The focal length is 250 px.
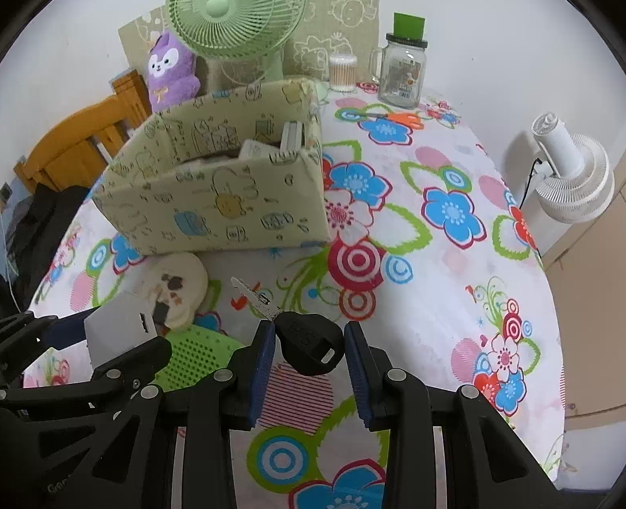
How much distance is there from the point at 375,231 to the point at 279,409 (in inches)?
6.81

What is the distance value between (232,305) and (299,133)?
7.15 inches

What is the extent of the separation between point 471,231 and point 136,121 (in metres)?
0.752

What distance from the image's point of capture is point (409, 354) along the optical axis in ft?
0.546

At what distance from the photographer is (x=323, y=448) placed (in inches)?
5.25

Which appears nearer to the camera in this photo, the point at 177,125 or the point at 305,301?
the point at 305,301

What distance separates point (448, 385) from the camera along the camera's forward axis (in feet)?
0.492

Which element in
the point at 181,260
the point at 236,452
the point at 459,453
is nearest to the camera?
the point at 459,453

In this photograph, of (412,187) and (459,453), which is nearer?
(459,453)

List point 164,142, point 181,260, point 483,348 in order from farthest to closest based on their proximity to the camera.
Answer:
point 164,142 > point 181,260 > point 483,348

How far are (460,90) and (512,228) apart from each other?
0.431 m

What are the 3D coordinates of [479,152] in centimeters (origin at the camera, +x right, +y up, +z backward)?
(26.5, 16.6, -30.5)

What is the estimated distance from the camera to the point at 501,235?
0.220m

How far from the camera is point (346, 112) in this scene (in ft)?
1.177

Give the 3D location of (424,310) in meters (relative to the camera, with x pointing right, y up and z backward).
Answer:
(0.092, -0.045, -0.183)

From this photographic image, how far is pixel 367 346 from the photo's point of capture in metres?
0.094

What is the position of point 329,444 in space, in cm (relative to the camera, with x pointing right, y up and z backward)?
(1.2, -13.2, -13.5)

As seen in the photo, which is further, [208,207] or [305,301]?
[305,301]

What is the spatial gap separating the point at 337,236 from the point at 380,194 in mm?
74

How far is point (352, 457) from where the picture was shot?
0.128 meters

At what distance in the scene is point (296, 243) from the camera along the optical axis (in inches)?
8.11

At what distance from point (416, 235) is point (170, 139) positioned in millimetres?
306

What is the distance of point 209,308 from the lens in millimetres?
193
